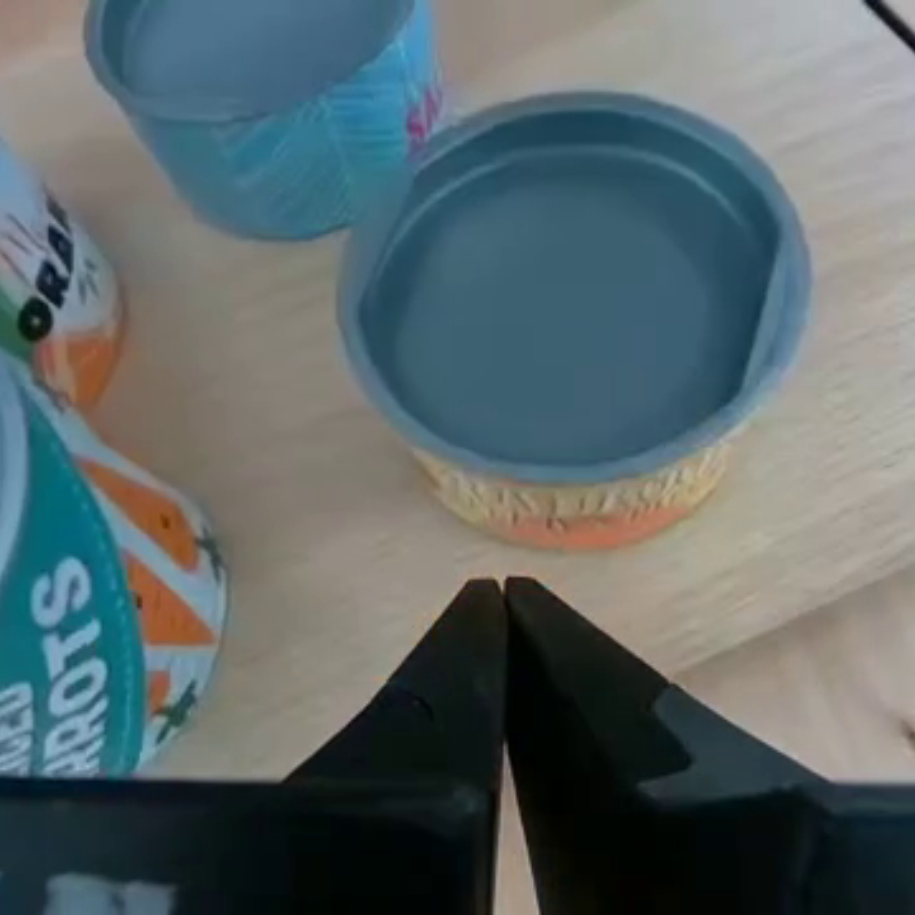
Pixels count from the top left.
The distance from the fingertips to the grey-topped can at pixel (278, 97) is 9 cm.
